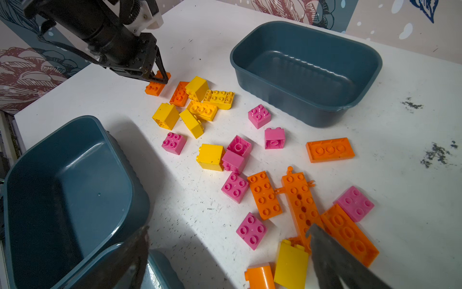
What is the length of the orange brick at (331, 149) at its widest or tallest, whichever is longer, in inches?
approximately 2.7 inches
Which one is more distant from the lens: the pink square lego at (251, 231) or the orange brick at (331, 149)?
the orange brick
Can the hand, opened 0.8 inches, get around the orange brick at (331, 149)? Reply YES or NO.
NO
Give your best guess for how wide the pink brick at (234, 188) is. (Unit: inches)
approximately 1.3 inches
